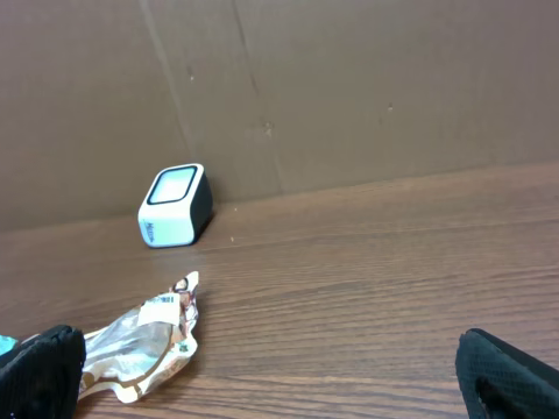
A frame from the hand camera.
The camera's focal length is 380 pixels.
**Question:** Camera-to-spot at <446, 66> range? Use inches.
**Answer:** About 20.6 in.

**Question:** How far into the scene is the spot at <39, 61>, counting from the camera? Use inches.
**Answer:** About 25.4 in.

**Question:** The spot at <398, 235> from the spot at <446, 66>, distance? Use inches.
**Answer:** About 9.9 in.

